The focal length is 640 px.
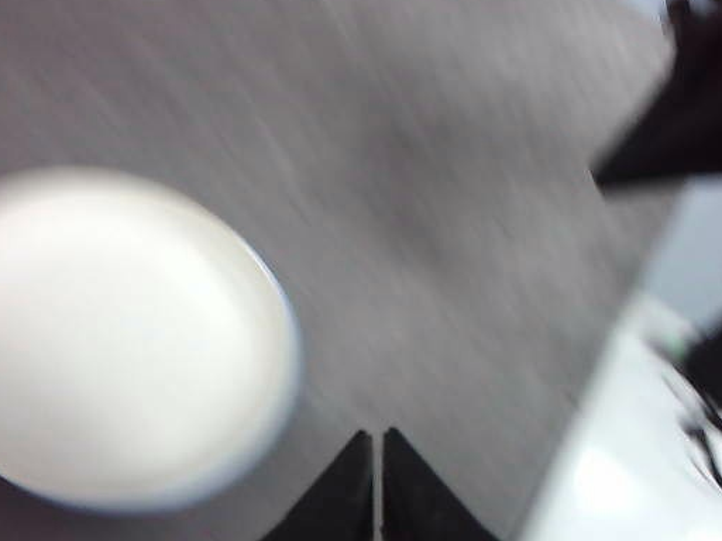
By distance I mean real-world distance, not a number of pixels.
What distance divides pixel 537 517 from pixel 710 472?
0.528 feet

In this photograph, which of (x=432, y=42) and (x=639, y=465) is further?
(x=432, y=42)

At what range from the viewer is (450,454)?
424 millimetres

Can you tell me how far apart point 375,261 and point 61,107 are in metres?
0.259

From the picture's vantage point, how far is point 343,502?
3.58 inches

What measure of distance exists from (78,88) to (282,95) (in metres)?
0.162

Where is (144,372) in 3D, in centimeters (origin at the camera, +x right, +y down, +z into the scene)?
(-12.6, 6.0, 37.7)

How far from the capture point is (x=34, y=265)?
0.389 m

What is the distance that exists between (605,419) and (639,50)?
54.4 cm

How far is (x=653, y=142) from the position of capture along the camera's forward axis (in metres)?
0.296

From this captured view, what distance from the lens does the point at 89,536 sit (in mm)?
334

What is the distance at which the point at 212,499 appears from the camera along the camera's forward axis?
0.364 meters

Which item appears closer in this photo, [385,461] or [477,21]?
[385,461]

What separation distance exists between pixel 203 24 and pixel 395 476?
56.8 centimetres

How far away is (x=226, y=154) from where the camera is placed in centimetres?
51.0

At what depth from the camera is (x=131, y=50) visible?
0.542m

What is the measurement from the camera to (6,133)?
0.462 meters

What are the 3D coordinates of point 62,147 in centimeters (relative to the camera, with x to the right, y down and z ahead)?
(-21.2, -8.8, 46.9)

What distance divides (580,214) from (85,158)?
429 millimetres

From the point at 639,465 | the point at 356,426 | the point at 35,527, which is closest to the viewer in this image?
the point at 35,527

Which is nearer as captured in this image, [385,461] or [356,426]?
[385,461]

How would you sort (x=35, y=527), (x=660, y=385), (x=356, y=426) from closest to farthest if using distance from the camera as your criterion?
(x=35, y=527) < (x=356, y=426) < (x=660, y=385)

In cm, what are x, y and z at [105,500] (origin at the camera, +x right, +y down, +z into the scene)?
(-13.5, 12.2, 33.9)
